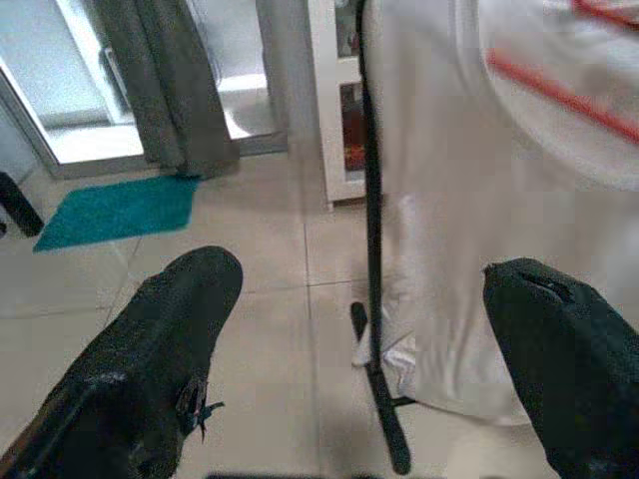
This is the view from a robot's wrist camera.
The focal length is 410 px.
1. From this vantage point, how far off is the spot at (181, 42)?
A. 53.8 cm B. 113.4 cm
B
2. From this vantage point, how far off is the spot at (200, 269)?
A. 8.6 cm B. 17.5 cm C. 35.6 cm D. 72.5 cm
A
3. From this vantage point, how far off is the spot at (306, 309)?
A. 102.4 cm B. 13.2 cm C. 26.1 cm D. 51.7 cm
A
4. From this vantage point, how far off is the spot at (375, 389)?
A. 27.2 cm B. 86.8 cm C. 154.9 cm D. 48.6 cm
B
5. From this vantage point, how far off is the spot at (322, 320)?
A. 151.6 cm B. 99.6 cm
B
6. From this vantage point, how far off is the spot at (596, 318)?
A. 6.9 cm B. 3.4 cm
A
